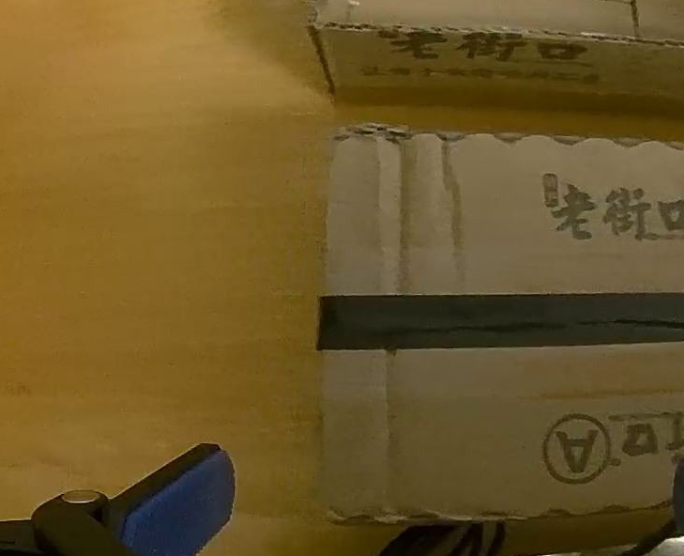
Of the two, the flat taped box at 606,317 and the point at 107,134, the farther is the point at 107,134.
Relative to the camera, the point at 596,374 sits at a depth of 220 mm.
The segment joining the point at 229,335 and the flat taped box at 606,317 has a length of 164 mm.
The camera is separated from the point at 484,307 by 225 mm.
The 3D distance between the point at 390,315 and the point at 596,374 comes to 70 mm.
